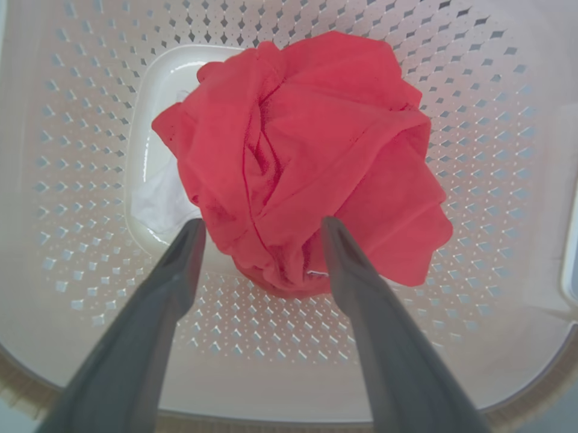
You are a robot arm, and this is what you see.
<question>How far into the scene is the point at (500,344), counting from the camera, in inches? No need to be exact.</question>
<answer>7 inches.</answer>
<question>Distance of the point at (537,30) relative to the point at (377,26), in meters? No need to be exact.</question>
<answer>0.09 meters.</answer>
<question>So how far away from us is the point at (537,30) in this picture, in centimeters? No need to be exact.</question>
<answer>16 centimeters.</answer>
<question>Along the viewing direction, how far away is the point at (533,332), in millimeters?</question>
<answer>173 millimeters.</answer>
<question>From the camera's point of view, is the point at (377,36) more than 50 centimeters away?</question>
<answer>No.</answer>
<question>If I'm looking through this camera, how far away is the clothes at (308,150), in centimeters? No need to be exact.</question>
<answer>16 centimeters.</answer>
